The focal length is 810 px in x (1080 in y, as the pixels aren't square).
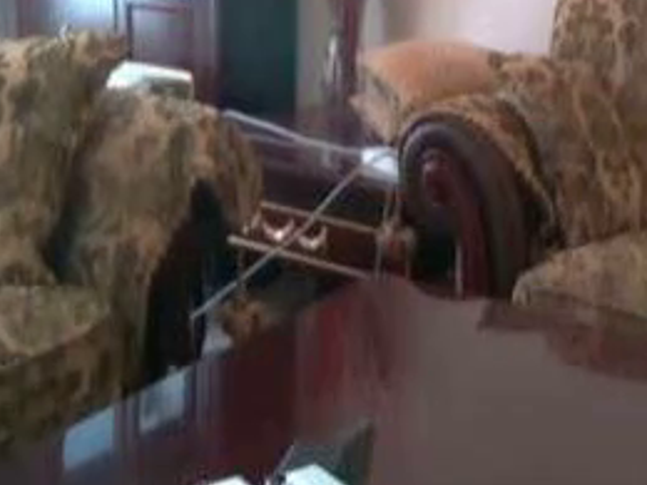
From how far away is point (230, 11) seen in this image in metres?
2.827

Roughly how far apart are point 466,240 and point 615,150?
0.411m

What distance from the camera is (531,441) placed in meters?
0.880

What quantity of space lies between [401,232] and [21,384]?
84.4 cm

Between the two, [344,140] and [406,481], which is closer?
[406,481]

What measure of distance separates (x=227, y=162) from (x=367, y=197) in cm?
49.9

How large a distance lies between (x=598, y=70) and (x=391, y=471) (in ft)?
4.911

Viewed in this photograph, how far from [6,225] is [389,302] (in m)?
0.681

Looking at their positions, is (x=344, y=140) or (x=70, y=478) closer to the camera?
(x=70, y=478)

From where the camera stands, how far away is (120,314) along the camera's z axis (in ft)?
4.857

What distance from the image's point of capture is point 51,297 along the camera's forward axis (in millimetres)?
1474

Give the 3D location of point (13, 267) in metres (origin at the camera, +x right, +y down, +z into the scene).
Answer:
(-0.505, 0.027, 1.526)

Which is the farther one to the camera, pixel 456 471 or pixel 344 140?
pixel 344 140

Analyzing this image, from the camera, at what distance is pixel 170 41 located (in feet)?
9.668

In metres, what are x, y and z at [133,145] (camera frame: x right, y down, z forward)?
(-0.329, -0.134, 1.567)

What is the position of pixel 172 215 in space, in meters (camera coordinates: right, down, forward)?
(-0.251, -0.039, 1.512)

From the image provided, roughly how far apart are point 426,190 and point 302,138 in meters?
0.629

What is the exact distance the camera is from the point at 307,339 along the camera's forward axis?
1.138 meters

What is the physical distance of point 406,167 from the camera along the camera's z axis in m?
1.831

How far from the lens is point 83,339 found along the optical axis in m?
1.394

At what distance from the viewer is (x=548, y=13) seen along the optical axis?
2.468 m
